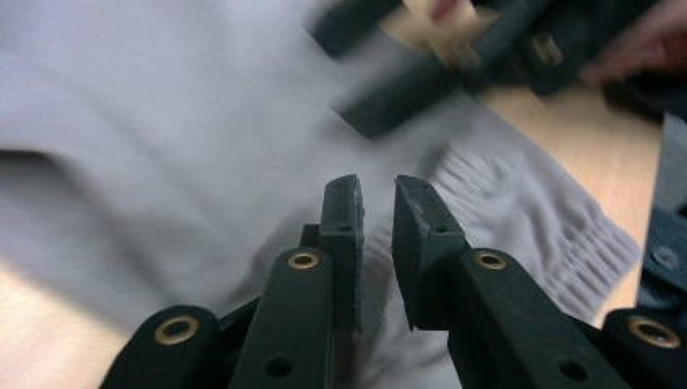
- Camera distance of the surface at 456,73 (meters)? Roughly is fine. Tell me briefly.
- Estimated at 0.12m.
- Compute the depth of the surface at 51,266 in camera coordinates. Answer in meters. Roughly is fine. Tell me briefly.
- I'd say 0.12m.
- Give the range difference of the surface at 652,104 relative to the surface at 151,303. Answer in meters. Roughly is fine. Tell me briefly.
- About 0.09m.
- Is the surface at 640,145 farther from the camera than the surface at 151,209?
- Yes
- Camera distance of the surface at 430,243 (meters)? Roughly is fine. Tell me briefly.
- It's roughly 0.07m from the lens.
